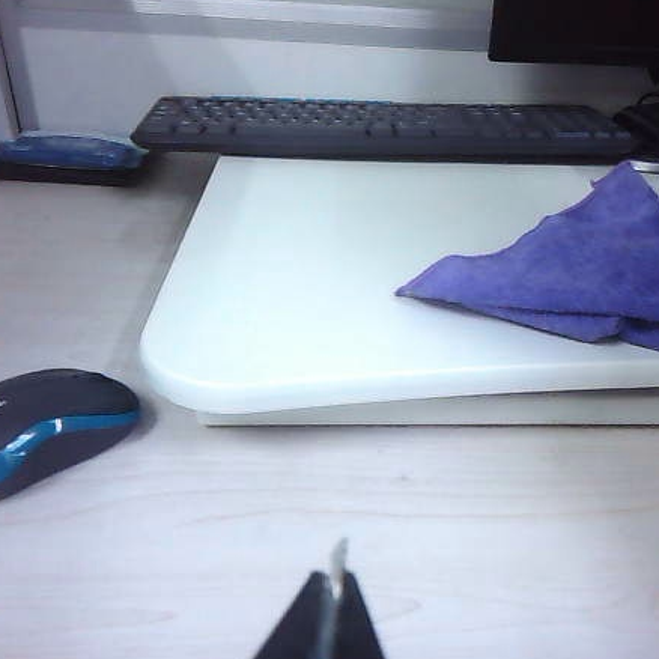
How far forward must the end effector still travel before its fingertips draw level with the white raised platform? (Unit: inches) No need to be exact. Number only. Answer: 9
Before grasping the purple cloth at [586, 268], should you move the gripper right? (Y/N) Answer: Y
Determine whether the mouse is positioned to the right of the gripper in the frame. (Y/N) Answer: N
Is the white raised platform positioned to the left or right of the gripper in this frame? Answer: left
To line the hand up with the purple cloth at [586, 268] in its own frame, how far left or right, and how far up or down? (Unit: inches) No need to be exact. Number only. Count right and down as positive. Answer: 4, 3
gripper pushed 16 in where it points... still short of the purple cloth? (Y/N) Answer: N
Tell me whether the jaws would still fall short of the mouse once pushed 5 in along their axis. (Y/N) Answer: Y
